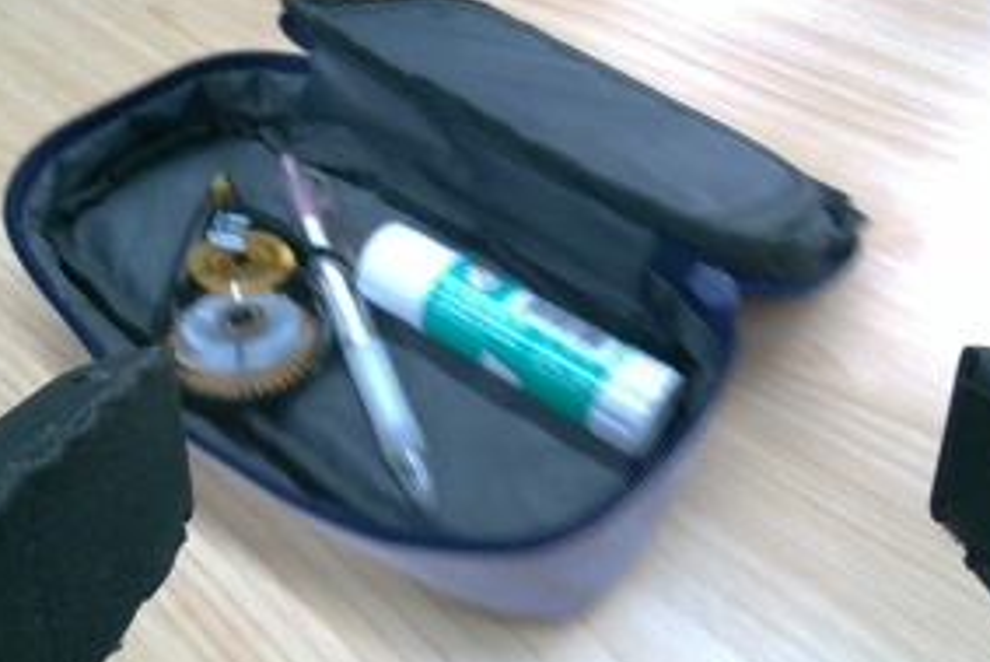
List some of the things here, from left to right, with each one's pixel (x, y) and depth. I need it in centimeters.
white pen: [400, 436], 20.9 cm
green white glue stick: [564, 362], 20.1 cm

